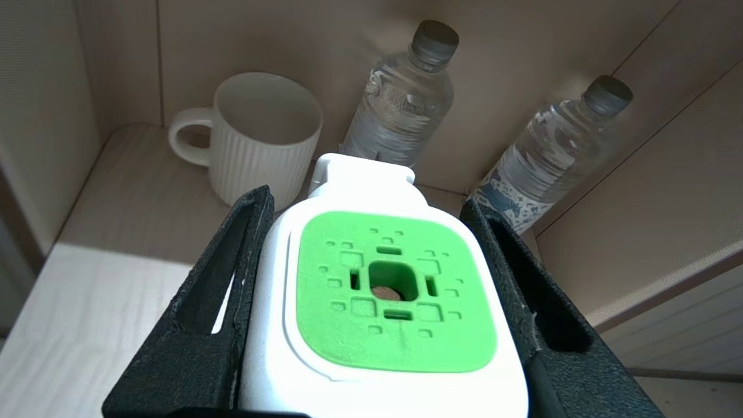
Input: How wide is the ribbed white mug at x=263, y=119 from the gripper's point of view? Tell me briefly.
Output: 11.6 cm or so.
